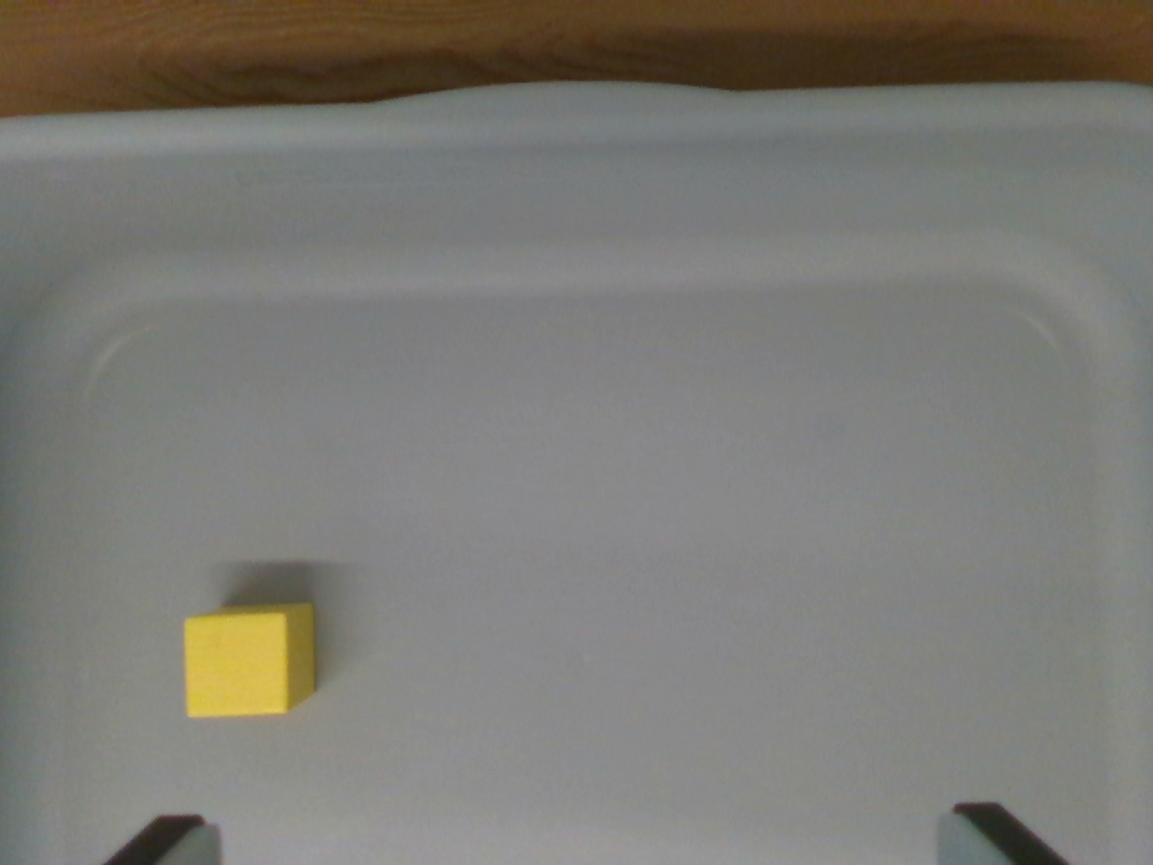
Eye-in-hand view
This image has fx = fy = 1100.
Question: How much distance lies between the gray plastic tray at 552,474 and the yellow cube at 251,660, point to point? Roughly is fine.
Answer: 158 mm.

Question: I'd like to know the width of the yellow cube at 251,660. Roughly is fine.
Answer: 57 mm.

